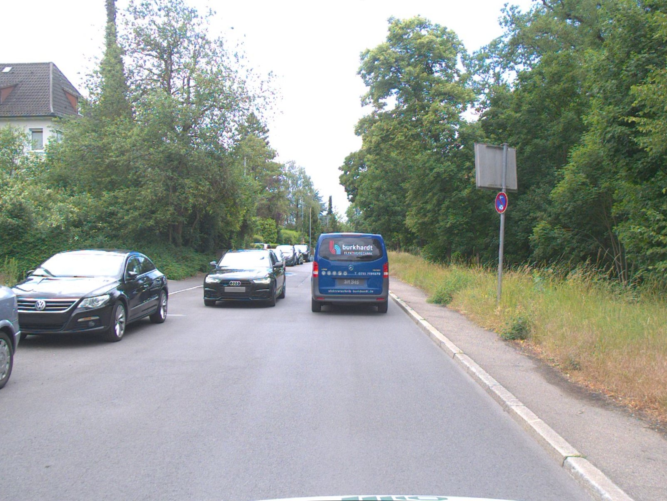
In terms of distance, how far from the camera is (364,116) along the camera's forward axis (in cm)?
4061

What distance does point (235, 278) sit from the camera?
17.4 metres

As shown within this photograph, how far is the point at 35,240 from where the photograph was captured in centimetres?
2814

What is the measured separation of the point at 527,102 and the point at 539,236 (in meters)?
7.95

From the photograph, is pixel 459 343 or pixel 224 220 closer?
pixel 459 343

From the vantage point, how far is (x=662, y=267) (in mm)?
9042

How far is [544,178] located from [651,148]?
26168mm

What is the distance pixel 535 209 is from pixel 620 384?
30096 mm

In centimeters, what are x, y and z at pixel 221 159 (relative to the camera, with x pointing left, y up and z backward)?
(559, 432, -3382)

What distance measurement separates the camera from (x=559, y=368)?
8.46 meters

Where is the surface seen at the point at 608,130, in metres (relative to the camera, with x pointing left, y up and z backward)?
(-8.18, 3.40, -19.73)

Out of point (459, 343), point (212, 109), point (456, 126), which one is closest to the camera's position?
point (459, 343)

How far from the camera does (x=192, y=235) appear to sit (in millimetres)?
35175

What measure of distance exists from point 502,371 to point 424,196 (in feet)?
105

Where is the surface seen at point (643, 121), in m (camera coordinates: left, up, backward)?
(-4.40, 1.74, -9.36)

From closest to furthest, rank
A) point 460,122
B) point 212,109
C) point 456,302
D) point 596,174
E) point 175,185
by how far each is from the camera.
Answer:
point 456,302 < point 596,174 < point 212,109 < point 175,185 < point 460,122

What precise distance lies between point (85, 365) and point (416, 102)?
3173 centimetres

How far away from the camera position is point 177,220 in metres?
31.9

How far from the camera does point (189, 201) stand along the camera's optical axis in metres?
30.9

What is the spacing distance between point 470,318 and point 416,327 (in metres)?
1.69

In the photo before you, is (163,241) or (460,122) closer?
(163,241)

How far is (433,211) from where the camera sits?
3861cm

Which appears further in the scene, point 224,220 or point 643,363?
point 224,220
